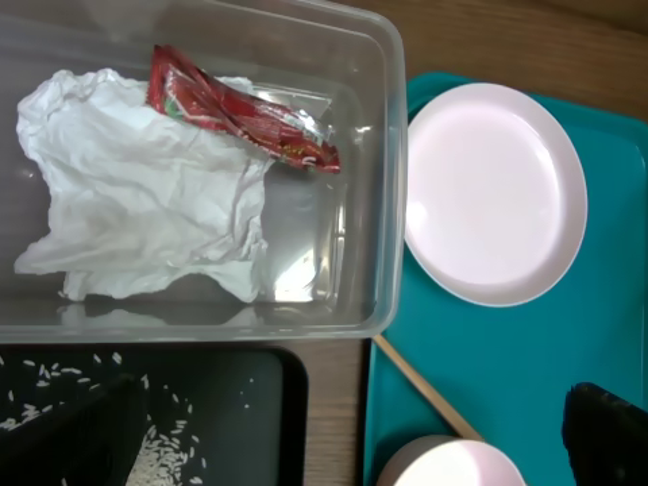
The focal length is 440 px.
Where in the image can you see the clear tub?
[388,161]

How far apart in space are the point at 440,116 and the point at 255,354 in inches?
9.44

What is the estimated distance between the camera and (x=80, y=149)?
26.8 cm

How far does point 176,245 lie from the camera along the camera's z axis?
28.8 centimetres

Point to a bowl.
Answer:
[455,465]

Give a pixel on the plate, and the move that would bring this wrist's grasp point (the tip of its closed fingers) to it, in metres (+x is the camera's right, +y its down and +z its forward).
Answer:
[494, 193], offset (0.143, -0.077, 0.278)

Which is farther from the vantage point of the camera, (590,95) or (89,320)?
(590,95)

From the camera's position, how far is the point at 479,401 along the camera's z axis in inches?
14.05

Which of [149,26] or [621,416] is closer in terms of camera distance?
[621,416]

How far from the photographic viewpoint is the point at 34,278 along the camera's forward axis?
0.292 meters

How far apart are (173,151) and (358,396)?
22.0 cm

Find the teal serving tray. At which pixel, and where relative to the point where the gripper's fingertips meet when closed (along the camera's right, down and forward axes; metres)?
(625, 270), offset (0.289, -0.007, 0.310)

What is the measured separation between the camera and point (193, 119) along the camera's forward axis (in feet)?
0.961

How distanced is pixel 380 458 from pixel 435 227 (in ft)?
0.610

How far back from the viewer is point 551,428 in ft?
1.219

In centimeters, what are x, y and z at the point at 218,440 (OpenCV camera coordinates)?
(-7.3, 13.8, 31.0)

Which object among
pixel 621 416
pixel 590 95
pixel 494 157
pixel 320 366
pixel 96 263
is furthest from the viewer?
pixel 590 95

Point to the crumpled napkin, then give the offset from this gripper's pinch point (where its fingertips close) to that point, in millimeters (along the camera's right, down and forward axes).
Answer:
(139, 189), offset (-119, -67, 185)

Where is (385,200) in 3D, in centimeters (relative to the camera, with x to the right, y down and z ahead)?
(3.6, -2.4, 24.9)

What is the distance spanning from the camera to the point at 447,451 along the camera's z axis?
299 mm

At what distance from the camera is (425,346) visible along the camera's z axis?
34.9 centimetres

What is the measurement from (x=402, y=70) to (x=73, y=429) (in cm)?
23.6
